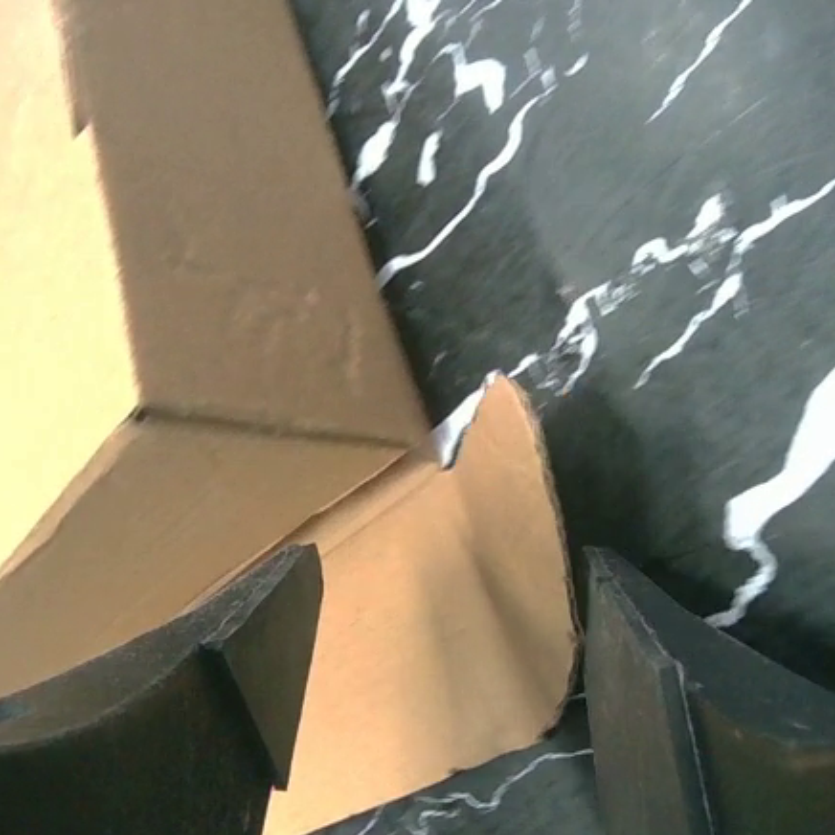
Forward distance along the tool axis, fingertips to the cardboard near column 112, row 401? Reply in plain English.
Looks like 1.3 centimeters.
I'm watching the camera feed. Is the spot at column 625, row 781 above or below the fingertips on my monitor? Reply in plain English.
In the picture, the spot at column 625, row 781 is below the fingertips.
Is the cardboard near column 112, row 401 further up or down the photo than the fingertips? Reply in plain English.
The cardboard near column 112, row 401 is further up in the photo.
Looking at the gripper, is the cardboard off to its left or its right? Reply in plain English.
Should be left.
